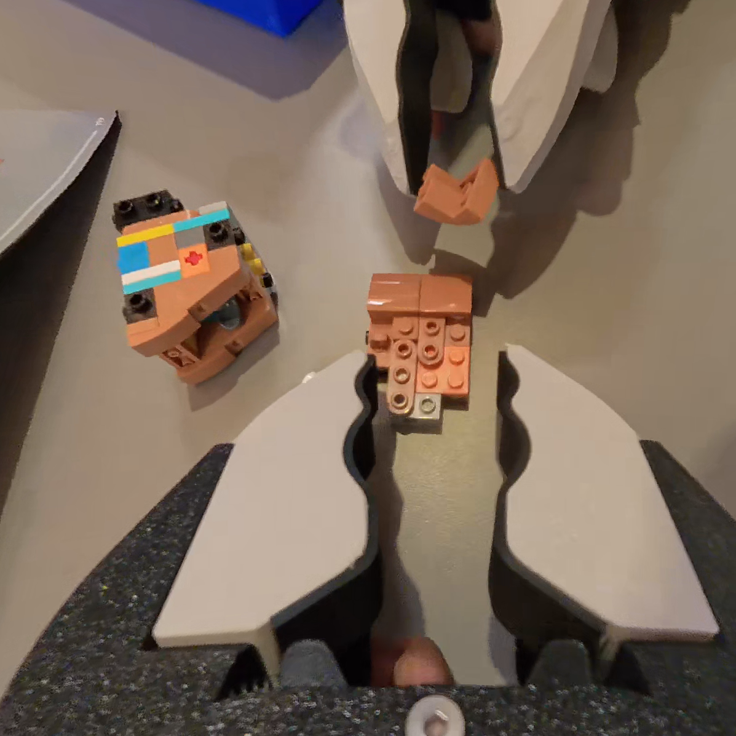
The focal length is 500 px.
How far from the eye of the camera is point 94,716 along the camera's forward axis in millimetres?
58

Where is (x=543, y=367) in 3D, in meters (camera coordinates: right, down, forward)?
(0.042, 0.000, 0.110)

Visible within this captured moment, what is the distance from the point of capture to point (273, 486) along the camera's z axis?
8.7 cm

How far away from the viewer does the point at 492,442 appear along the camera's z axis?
149 mm

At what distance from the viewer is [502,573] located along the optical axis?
69 mm

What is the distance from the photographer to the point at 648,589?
61mm

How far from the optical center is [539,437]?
9.0 cm

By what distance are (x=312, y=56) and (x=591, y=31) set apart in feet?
0.45

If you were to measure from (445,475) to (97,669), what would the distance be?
0.10m

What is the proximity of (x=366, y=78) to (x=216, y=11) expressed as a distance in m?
0.13

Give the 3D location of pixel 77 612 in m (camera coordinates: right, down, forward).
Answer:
(-0.037, 0.032, 0.070)

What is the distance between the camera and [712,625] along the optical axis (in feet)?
0.18

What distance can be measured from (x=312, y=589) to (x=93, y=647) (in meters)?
0.03

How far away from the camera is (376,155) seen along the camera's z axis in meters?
0.20

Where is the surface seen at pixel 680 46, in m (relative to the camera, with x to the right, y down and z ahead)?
(0.131, -0.133, 0.195)

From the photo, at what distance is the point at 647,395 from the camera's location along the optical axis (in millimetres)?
146
